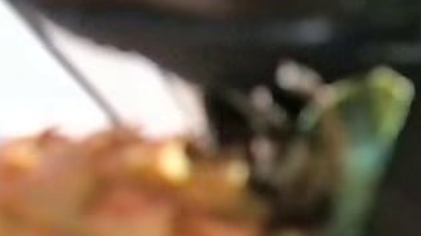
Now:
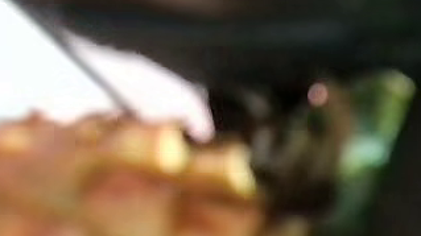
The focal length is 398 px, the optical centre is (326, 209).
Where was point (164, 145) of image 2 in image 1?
moved
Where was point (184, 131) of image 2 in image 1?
moved
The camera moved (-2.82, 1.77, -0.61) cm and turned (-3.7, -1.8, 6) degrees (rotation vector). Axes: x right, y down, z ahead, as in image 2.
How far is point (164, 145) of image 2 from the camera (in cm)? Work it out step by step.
Same point in image 1: it moved, so can't triangulate
Depth ~ 7.8 cm
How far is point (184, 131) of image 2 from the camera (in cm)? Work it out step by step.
Same point in image 1: it moved, so can't triangulate
Depth ~ 8.5 cm
